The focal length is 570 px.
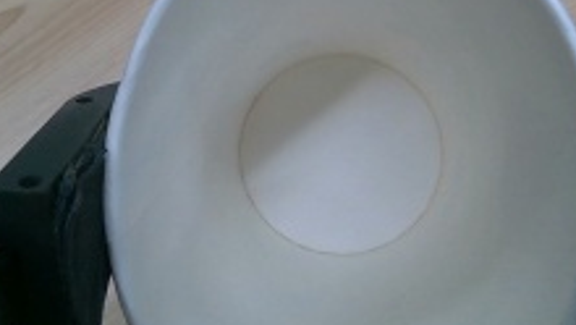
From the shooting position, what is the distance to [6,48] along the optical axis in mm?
185

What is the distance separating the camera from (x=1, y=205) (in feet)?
0.215

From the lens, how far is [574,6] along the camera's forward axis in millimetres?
208

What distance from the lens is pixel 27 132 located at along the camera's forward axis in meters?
0.180

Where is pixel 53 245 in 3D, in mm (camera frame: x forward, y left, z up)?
(67, 28, -10)

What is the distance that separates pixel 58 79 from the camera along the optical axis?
0.606 feet

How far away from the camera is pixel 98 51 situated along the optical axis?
0.188 meters

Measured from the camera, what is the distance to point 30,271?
69 millimetres

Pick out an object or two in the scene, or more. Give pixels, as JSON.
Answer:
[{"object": "cup", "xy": [352, 163]}]

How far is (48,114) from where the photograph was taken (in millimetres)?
182
